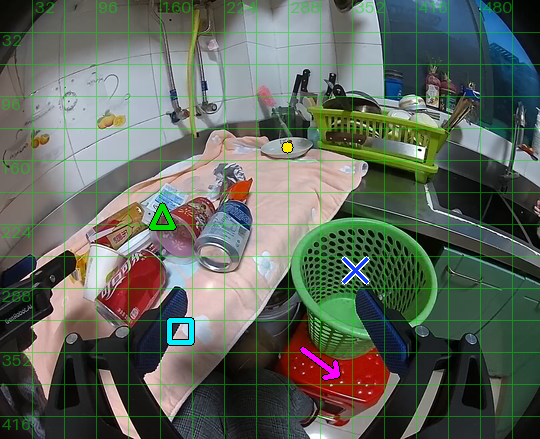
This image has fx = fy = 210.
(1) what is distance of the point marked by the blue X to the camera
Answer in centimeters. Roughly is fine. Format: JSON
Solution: {"value_cm": 49}
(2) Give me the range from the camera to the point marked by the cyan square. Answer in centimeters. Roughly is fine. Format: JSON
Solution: {"value_cm": 22}
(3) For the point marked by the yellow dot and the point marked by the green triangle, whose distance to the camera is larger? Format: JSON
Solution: {"value": "point marked by the yellow dot"}
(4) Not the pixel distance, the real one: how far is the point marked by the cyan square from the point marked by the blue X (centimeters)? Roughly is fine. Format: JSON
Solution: {"value_cm": 42}
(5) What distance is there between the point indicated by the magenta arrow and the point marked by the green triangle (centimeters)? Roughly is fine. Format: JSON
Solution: {"value_cm": 49}
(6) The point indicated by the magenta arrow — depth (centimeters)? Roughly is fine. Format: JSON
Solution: {"value_cm": 38}
